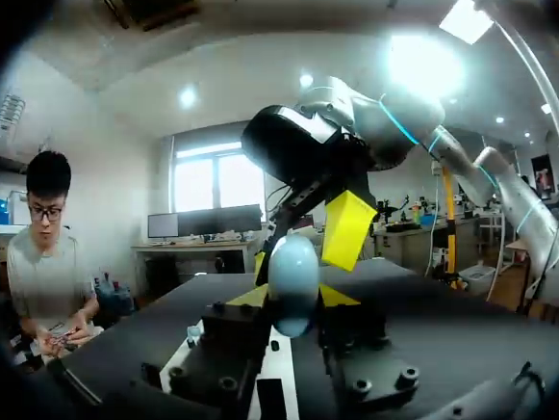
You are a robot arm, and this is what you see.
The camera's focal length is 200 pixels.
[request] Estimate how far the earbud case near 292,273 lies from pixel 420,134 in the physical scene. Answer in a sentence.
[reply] The direct distance between pixel 420,134 and the earbud case near 292,273 works out to 29.5 cm.
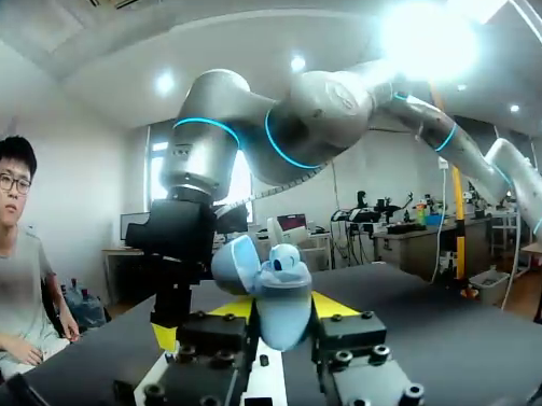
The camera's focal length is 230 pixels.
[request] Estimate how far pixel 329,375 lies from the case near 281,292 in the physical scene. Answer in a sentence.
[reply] The direct distance between the case near 281,292 and pixel 329,375 works out to 4.8 cm.
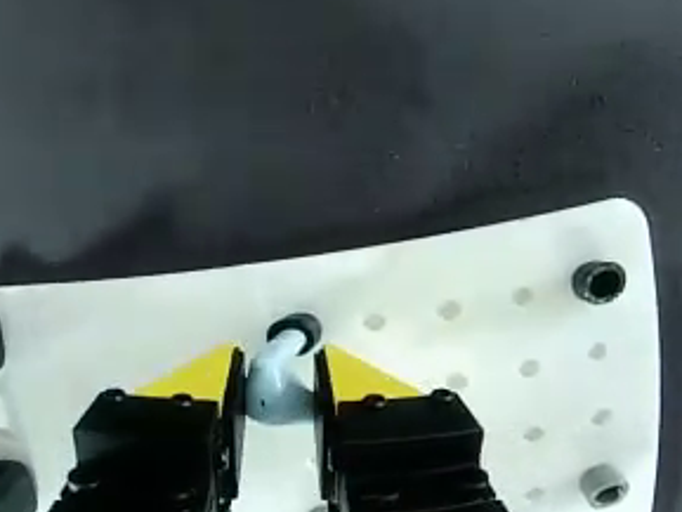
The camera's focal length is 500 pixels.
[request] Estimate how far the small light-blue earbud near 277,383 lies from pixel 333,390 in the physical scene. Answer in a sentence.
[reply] The direct distance between pixel 333,390 and the small light-blue earbud near 277,383 works out to 1.4 cm.
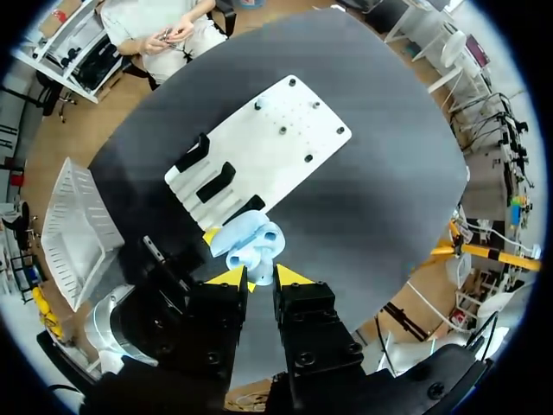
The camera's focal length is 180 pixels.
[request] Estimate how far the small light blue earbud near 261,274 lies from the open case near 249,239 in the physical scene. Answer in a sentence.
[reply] The direct distance between the open case near 249,239 and the small light blue earbud near 261,274 works out to 2.9 cm.
